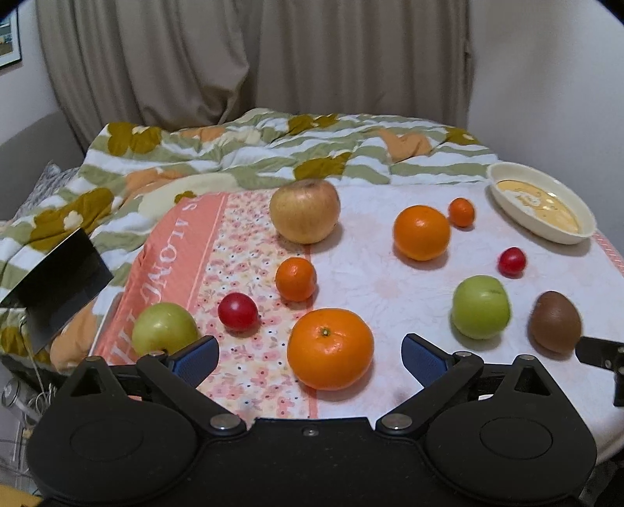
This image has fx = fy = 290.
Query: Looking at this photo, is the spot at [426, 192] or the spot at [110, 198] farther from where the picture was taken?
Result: Between the spot at [426, 192] and the spot at [110, 198], the one lying at greater depth is the spot at [110, 198].
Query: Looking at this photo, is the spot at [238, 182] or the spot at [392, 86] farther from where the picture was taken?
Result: Between the spot at [238, 182] and the spot at [392, 86], the one lying at greater depth is the spot at [392, 86].
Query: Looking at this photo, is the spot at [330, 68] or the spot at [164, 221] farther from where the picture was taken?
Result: Between the spot at [330, 68] and the spot at [164, 221], the one lying at greater depth is the spot at [330, 68].
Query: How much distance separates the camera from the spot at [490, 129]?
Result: Looking through the camera, the spot at [490, 129] is about 1063 mm away.
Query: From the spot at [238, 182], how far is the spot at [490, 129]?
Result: The distance separating the spot at [238, 182] and the spot at [490, 129] is roughly 1168 mm.
